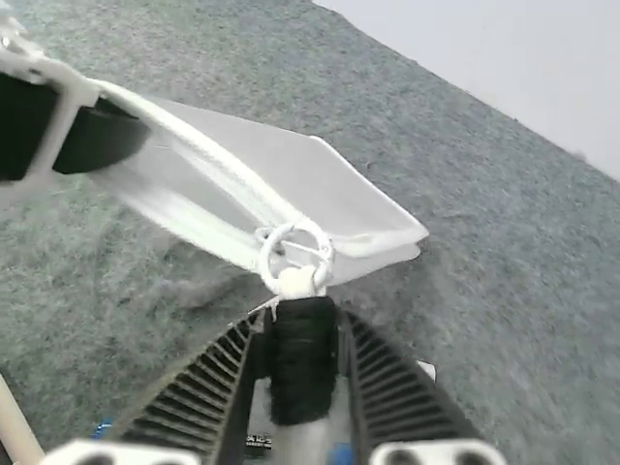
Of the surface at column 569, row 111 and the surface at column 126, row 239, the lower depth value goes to the surface at column 126, row 239.
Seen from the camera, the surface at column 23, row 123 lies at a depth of 4.9 inches.
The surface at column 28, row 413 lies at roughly 8.7 inches from the camera.
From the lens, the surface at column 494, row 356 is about 11.9 inches away.
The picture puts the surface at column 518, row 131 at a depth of 18.7 inches.
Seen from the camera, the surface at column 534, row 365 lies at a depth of 12.1 inches.
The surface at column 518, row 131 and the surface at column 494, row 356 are 10.9 inches apart.
